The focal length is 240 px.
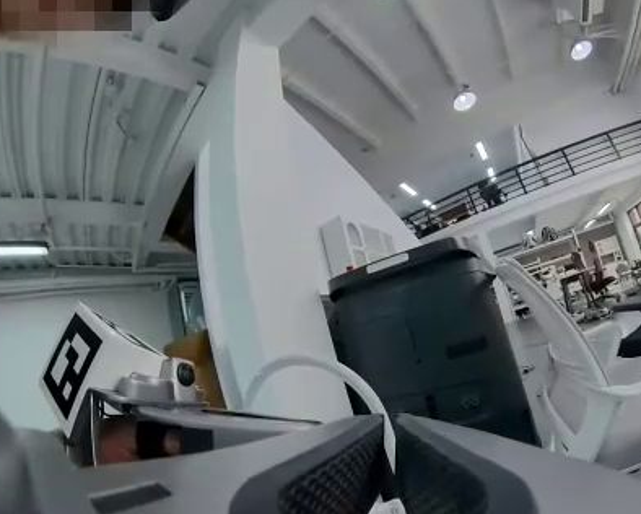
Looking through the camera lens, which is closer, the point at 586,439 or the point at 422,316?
the point at 586,439

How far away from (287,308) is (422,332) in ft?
1.275

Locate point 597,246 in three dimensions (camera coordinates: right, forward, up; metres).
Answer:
(5.601, 3.090, 0.518)

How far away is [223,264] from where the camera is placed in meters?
0.757

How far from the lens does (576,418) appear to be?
0.870 feet

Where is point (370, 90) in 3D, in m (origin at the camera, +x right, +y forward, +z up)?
(0.802, 4.541, 3.364)

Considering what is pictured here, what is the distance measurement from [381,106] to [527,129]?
3178mm

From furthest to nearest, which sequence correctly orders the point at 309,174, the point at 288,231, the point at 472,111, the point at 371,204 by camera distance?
the point at 472,111 → the point at 371,204 → the point at 309,174 → the point at 288,231

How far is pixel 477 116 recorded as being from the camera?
14.251 ft

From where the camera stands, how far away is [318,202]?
2.554m

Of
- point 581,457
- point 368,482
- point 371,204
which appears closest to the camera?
point 368,482

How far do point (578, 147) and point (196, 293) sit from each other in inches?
262.87

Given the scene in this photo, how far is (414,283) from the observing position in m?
0.666

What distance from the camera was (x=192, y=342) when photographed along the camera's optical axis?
4.812ft

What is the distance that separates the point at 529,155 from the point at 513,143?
460 mm

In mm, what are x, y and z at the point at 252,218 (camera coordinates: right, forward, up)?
(-194, 733, 110)

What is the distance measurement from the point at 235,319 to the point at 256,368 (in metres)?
0.153

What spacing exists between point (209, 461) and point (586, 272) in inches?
187.65

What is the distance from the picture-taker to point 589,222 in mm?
3455

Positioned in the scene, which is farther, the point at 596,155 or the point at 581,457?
the point at 596,155

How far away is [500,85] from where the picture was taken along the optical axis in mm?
3774

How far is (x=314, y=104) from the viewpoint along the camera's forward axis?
15.527ft

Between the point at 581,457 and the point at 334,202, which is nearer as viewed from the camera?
the point at 581,457
